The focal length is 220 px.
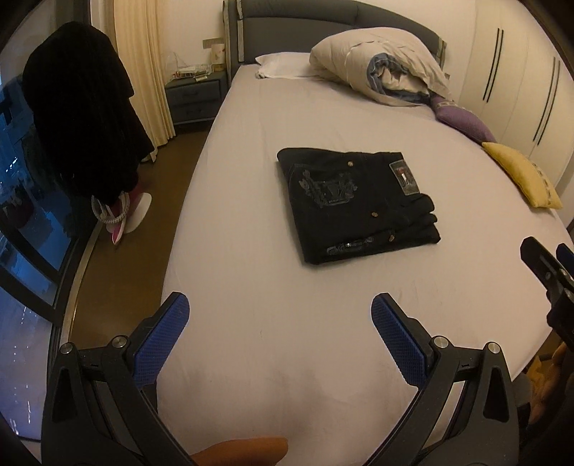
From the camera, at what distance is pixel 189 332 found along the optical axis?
8.63 inches

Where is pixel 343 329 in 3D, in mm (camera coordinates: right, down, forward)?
(68, 108, 230)

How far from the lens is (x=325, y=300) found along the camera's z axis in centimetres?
25.4

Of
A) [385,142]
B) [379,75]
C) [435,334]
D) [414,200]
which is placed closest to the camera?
[435,334]

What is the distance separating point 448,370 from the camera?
1.92 inches

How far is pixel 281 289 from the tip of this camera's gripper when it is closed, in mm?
135

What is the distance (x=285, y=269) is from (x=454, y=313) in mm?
257

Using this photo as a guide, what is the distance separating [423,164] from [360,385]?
53.2cm

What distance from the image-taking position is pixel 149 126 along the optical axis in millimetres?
1113

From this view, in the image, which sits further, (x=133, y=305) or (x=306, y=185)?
(x=133, y=305)

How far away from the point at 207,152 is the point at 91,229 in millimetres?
974

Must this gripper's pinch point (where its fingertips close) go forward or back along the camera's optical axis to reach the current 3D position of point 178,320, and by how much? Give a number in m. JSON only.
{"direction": "back", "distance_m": 0.034}

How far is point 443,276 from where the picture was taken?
274 millimetres

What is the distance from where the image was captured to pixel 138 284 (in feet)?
2.48

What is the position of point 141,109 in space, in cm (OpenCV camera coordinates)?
(-85.8, -75.4, 99.3)

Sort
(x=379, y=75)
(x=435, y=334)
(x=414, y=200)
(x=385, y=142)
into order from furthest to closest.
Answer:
(x=379, y=75) > (x=385, y=142) > (x=414, y=200) > (x=435, y=334)

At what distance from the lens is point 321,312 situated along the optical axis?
243 mm

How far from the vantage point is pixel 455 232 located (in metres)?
0.34

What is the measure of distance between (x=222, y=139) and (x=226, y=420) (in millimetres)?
546

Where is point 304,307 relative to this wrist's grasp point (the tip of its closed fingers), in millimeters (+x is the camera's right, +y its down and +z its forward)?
(24, 50, 117)

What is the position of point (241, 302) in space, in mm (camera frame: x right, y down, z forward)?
(-49, 79, 249)

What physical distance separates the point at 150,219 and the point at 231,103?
66.7 cm

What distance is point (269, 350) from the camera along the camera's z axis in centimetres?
21.4

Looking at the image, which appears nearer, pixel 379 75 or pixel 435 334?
pixel 435 334

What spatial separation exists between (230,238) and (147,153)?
0.86 meters

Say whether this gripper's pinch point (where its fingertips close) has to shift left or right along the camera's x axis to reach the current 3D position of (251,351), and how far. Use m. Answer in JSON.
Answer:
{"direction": "left", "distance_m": 0.033}
